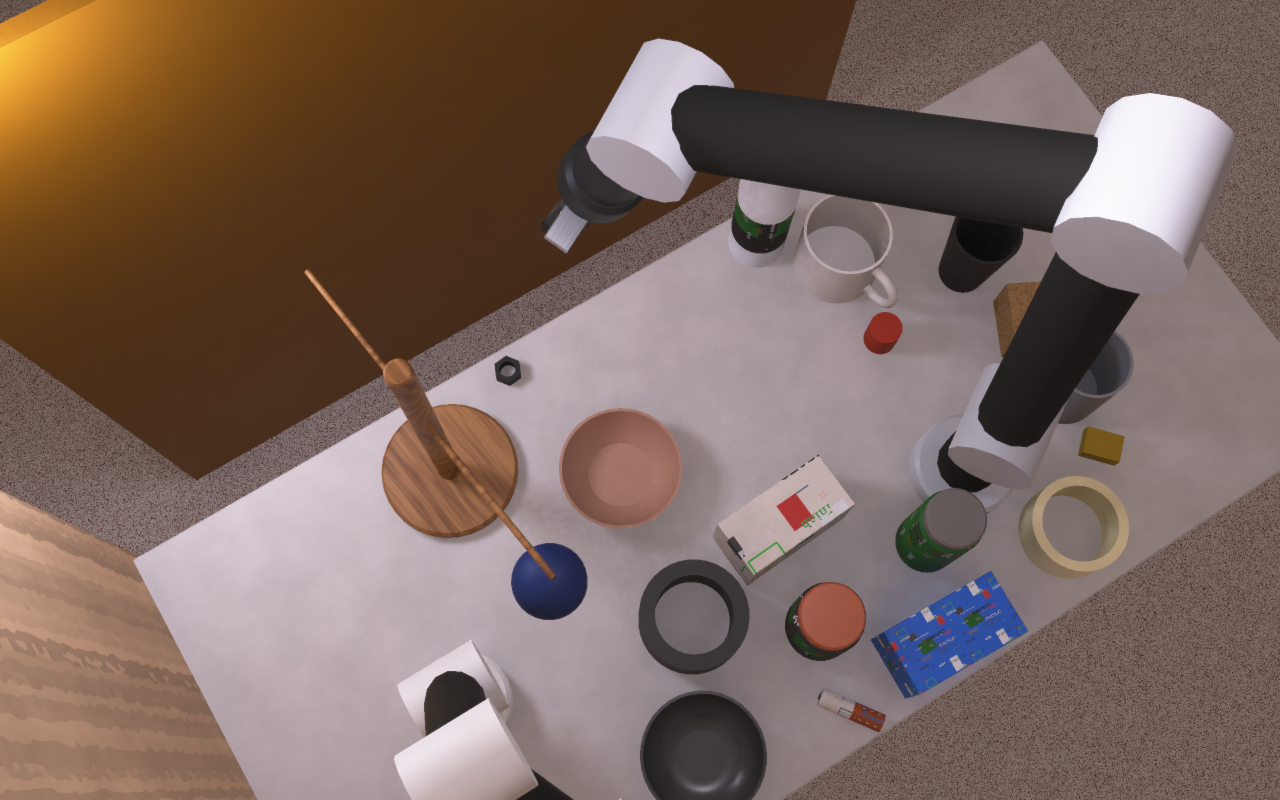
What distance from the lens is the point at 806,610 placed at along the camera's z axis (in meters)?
1.241

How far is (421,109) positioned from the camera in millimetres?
1493

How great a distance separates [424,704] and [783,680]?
1.195ft

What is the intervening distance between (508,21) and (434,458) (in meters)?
0.496

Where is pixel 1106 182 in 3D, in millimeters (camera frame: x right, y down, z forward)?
(263, -123, 753)

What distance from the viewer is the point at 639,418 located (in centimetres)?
135.8

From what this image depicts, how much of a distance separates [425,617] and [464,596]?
43mm

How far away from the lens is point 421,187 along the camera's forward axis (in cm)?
165.5

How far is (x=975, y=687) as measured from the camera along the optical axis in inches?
79.33

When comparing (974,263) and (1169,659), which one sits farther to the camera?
(1169,659)

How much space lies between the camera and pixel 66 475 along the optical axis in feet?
6.832

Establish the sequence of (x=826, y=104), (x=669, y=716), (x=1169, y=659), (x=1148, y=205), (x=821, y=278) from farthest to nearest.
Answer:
1. (x=1169, y=659)
2. (x=821, y=278)
3. (x=669, y=716)
4. (x=826, y=104)
5. (x=1148, y=205)

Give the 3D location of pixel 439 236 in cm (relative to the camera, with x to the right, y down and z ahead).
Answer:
(-27.1, -22.1, 180.6)

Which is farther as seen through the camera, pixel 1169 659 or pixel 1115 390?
pixel 1169 659

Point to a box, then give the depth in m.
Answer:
[949, 635], 1.262 m

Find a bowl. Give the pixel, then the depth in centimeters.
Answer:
(703, 749), 129.3 centimeters

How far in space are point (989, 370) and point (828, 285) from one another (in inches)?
9.19

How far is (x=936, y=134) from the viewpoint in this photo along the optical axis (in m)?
0.827

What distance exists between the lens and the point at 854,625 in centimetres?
123.8
